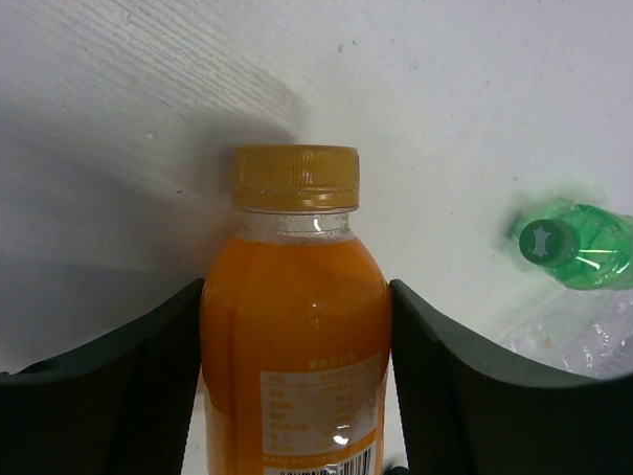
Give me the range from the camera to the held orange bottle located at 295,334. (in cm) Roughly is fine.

10

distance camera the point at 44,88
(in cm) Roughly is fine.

10

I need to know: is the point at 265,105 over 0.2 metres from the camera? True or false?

False.

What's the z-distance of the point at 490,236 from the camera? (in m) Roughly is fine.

0.26

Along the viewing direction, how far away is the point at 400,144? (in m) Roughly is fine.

0.18

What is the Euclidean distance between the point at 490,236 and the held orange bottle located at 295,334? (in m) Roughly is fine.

0.20

